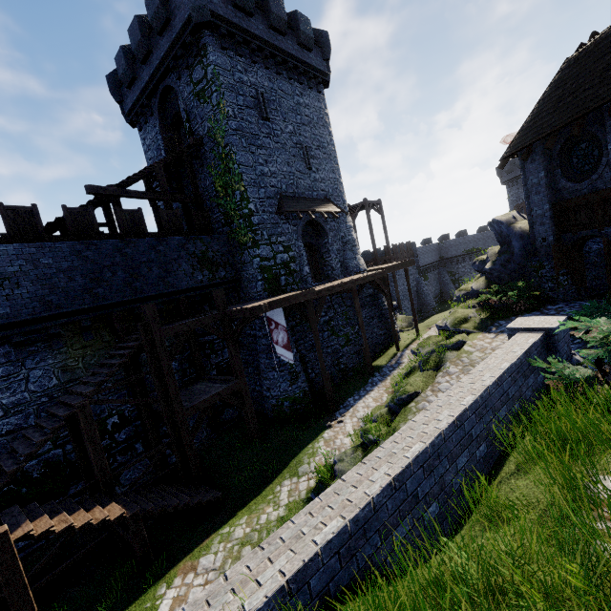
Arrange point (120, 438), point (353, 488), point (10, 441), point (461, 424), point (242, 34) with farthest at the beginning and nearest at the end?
point (242, 34) > point (120, 438) > point (10, 441) > point (461, 424) > point (353, 488)

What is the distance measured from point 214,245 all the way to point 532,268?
16645 millimetres

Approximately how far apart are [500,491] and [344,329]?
1632 cm

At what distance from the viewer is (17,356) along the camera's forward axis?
1034 centimetres

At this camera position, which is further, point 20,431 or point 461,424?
point 20,431

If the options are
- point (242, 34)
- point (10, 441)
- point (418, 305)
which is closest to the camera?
point (10, 441)

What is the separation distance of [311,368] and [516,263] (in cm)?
1236

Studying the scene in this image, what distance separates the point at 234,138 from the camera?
15969 millimetres

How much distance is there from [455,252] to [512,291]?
112 feet

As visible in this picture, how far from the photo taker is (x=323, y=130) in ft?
71.2

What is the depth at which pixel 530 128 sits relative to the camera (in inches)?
568

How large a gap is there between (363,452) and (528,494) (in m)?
7.06

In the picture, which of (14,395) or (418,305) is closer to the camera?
(14,395)

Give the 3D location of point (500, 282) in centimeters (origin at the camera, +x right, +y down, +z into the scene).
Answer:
(1059, -127, 1658)

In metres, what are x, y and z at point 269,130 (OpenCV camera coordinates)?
(-2.09, -10.23, 17.84)

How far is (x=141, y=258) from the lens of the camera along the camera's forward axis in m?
13.6

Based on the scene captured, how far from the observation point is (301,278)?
1862 centimetres

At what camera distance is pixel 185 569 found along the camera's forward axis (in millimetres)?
7953

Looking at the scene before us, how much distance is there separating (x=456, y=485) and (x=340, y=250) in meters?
18.7

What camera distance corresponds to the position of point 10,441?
1012cm

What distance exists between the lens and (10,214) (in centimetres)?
1111

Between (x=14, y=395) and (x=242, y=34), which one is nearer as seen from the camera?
(x=14, y=395)

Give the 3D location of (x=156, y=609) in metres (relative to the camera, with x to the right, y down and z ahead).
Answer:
(-3.46, 7.05, 7.08)
